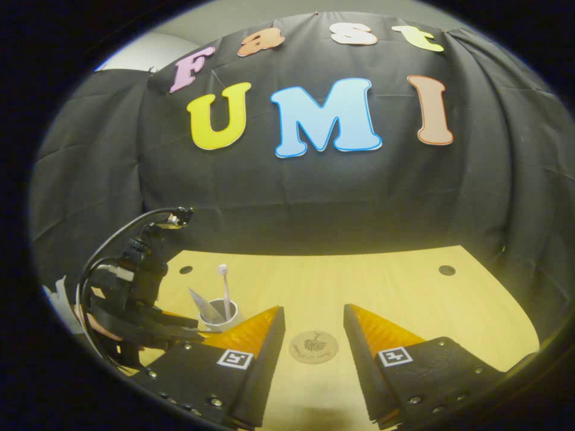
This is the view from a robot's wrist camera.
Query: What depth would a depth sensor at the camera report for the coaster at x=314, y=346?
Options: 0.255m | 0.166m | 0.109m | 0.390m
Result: 0.255m
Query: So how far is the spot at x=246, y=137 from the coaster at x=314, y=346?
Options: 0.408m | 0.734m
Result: 0.734m
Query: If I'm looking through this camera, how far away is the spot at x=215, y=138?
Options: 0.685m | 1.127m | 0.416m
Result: 0.685m
